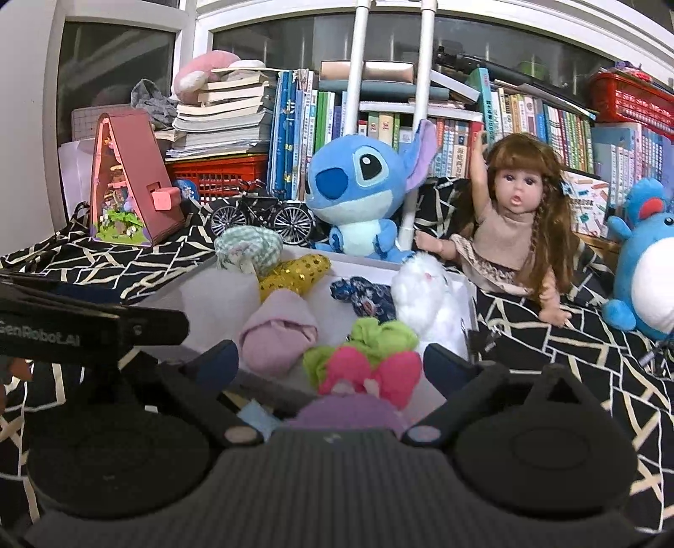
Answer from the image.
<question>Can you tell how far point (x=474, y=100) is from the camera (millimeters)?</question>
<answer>Roughly 421 mm from the viewpoint.</answer>
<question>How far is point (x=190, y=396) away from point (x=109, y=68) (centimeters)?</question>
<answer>Estimated: 83.6 cm.</answer>
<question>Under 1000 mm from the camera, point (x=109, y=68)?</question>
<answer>Yes.</answer>
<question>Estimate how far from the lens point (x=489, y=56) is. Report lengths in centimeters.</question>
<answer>It's roughly 57.1 cm from the lens.</answer>
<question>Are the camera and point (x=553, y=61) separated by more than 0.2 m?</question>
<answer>Yes.</answer>
